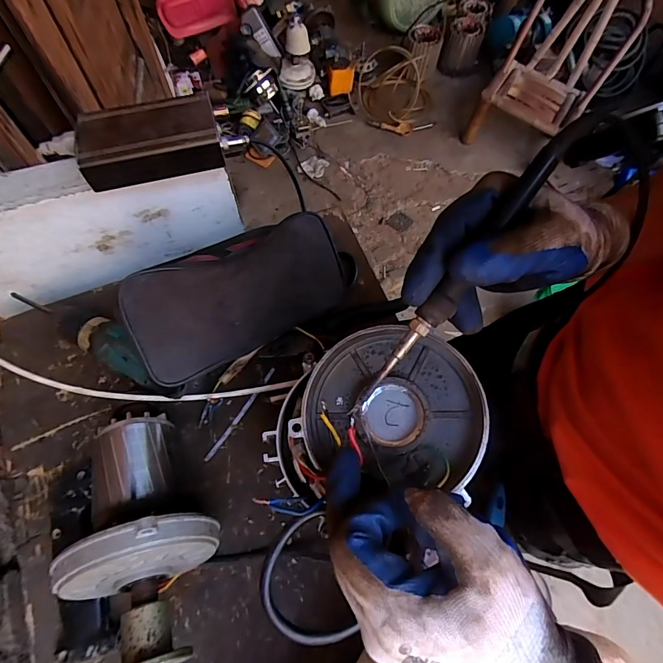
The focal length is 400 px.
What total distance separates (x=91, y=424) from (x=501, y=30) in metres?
2.06

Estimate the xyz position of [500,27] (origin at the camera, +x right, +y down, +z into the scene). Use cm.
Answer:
(69.0, -124.6, 162.1)

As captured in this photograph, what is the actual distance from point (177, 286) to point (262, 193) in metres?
1.31

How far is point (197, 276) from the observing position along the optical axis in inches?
15.30

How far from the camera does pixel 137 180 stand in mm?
428

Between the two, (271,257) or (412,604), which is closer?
(412,604)

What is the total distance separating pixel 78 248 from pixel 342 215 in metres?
0.34

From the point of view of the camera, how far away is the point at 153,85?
112.6 cm

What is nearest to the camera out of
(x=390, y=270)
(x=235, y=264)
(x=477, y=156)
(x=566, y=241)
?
(x=566, y=241)

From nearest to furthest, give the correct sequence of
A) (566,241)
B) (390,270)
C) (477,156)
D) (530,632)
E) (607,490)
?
(530,632), (566,241), (607,490), (390,270), (477,156)

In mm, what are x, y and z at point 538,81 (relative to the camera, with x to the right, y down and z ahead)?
(794, -962, 1522)

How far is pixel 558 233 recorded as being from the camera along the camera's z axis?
0.22 m

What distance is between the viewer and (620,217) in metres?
0.26

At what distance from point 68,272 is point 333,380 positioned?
16.67 inches

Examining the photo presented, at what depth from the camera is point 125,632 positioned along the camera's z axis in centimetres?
30.2

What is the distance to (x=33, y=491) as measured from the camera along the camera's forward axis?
42.3cm

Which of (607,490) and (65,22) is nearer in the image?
(607,490)

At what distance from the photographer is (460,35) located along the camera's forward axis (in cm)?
166.6

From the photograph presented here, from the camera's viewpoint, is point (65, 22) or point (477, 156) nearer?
point (65, 22)

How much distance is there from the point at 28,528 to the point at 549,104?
6.147 ft

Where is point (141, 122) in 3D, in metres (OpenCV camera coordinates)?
(-0.206, -0.227, 0.429)

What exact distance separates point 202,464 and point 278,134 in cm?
146.8

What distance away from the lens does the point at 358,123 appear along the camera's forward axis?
167.7 cm
